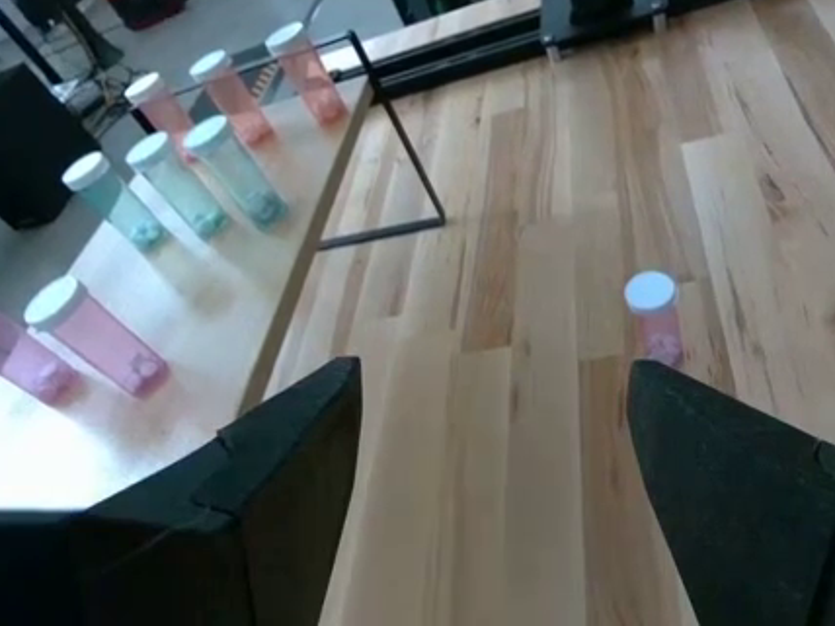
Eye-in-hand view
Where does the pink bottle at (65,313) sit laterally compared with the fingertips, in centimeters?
From here, 17.9cm left.
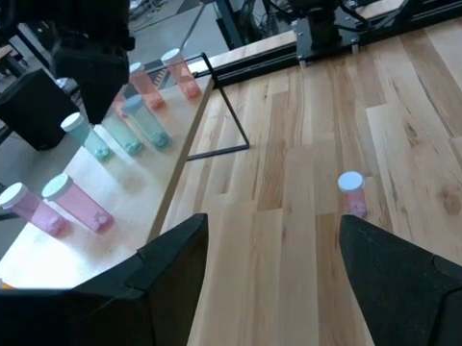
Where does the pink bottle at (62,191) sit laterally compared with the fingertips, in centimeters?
From here, 18.0cm left.
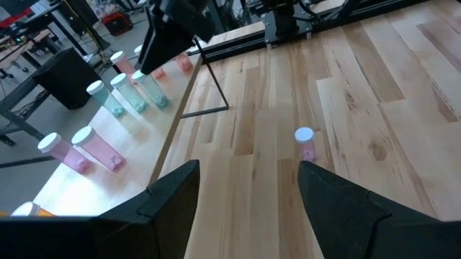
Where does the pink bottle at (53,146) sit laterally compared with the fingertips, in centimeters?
From here, 24.0cm left.
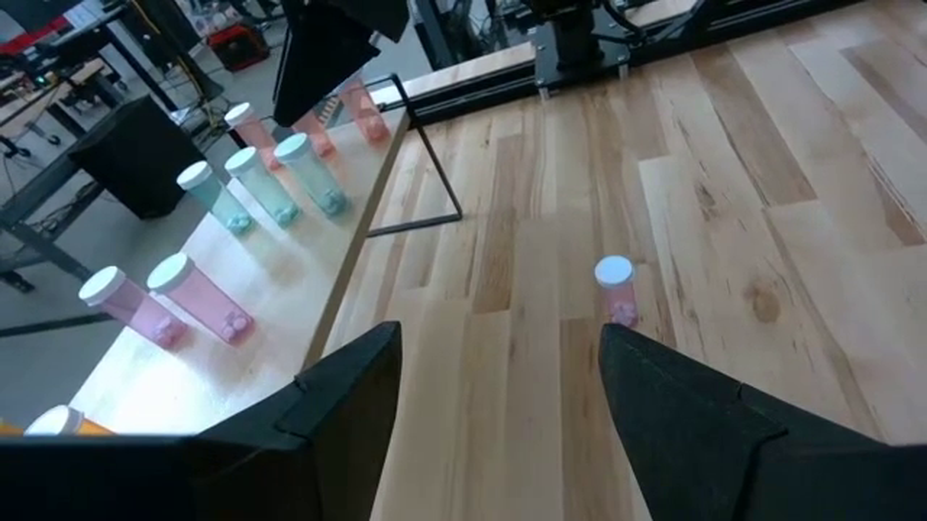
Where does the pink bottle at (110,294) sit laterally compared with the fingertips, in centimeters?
From here, 23.8cm left.
